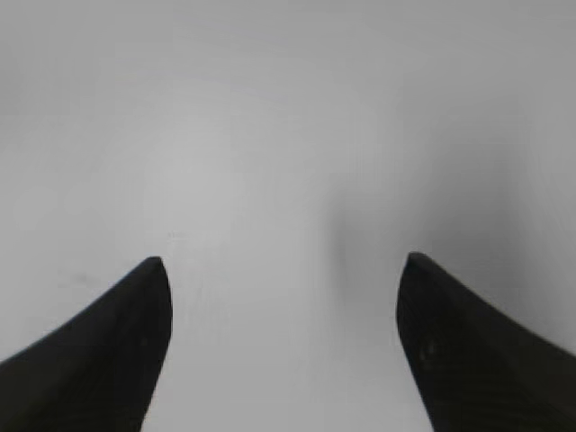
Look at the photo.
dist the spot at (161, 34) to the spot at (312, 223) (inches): 6.4
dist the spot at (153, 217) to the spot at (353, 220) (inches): 5.3
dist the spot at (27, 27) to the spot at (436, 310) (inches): 12.9
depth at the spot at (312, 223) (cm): 29.8
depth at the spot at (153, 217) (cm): 30.2
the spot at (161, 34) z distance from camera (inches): 11.8
